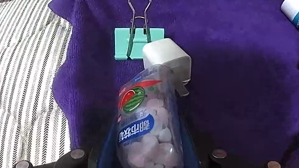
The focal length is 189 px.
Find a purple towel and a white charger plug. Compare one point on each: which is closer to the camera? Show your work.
Purple towel: at (236, 53), depth: about 16.8 cm
White charger plug: at (167, 60), depth: about 12.7 cm
Compare the depths: 12.7 < 16.8
Closer to the camera: white charger plug
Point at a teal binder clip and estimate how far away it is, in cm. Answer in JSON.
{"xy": [139, 41], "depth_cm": 15.3}
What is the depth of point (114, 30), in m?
0.172
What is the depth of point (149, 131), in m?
0.092
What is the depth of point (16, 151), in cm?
11.9
